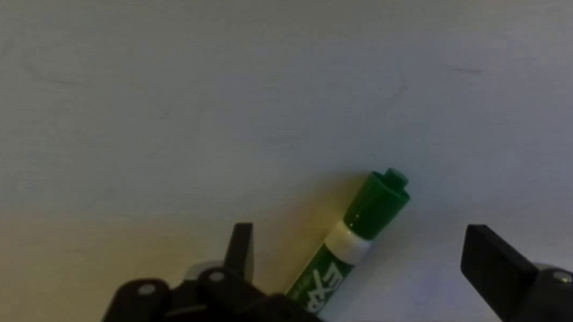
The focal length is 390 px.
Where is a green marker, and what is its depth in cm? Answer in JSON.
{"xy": [382, 197], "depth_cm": 15.8}
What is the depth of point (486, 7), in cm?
13.9
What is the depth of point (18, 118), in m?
0.154
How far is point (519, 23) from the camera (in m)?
0.141
